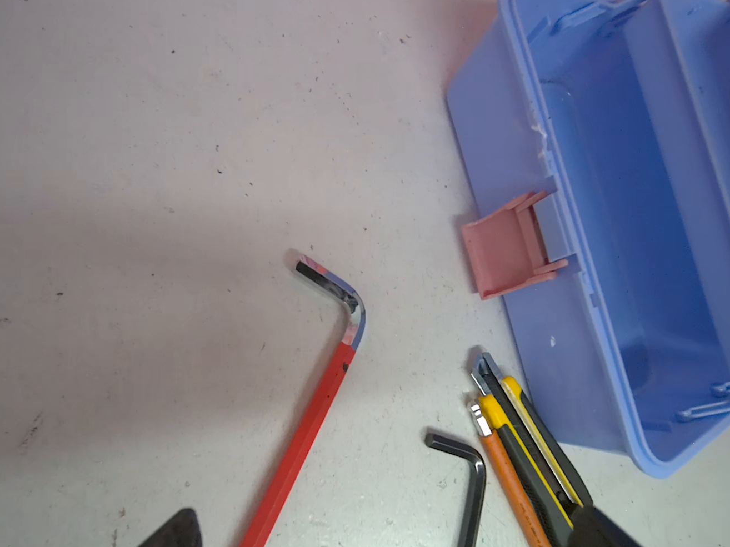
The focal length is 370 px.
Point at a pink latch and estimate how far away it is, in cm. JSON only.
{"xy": [503, 258], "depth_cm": 23.7}
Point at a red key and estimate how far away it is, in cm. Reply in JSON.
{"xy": [285, 472], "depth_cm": 18.1}
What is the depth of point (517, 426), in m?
0.238
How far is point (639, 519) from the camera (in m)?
0.286
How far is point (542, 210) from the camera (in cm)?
20.4
